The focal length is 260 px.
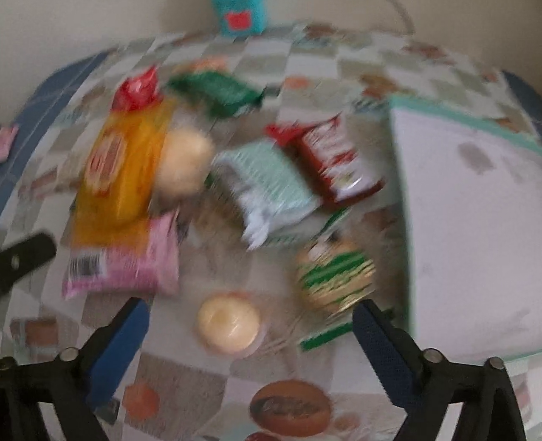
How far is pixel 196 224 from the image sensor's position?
19.9cm

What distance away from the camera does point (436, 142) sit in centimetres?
22.1

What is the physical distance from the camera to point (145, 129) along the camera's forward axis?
14.9 cm

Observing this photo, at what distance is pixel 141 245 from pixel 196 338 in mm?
74

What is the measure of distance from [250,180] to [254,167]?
1.3 cm

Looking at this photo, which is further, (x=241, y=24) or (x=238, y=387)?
(x=241, y=24)

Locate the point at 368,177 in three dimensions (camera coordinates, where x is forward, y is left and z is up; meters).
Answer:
(0.181, -0.072, 0.031)

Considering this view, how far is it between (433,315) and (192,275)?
0.179 metres

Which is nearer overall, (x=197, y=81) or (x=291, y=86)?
(x=197, y=81)

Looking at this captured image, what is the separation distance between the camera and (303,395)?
0.455 ft

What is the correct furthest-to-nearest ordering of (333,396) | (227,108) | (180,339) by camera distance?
(227,108) → (180,339) → (333,396)

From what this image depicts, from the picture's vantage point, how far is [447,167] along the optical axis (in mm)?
207

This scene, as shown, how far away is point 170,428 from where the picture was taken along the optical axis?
0.126m

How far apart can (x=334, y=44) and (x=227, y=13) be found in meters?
0.174

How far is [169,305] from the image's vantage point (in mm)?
171

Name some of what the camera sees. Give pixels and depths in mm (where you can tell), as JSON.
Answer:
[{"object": "white tray", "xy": [489, 202]}, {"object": "round pudding cup", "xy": [228, 327], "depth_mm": 131}]

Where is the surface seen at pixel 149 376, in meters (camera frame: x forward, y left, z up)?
(0.146, 0.083, -0.111)

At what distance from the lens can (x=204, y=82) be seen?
0.644 ft
